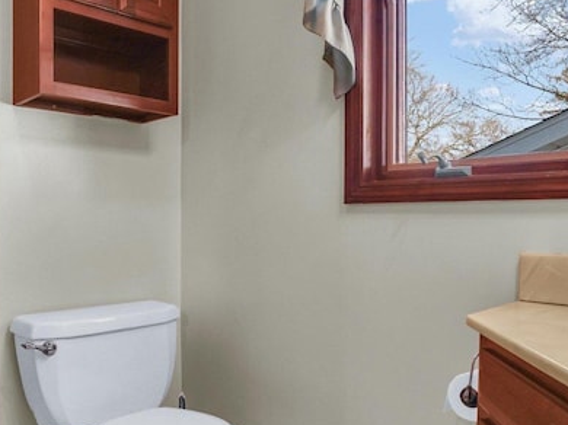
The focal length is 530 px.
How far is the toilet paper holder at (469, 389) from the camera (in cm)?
123.6
